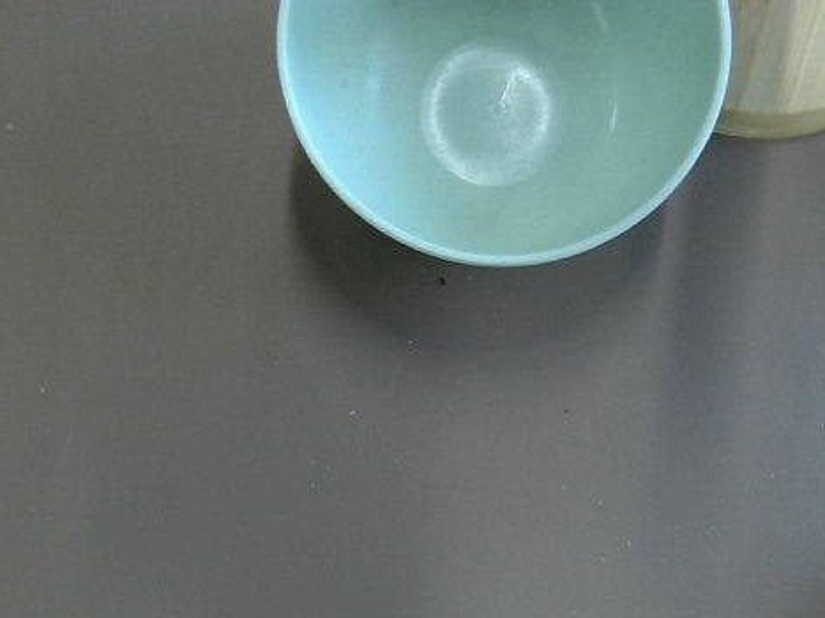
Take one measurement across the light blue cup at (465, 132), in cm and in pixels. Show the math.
Actual size ≈ 12.3 cm
Opposite edges: (297, 132), (711, 132)
Size in pixels = 711 − 297 = 414 px
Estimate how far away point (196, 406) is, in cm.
30.1
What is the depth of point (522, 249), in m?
0.255
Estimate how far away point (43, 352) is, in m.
0.302
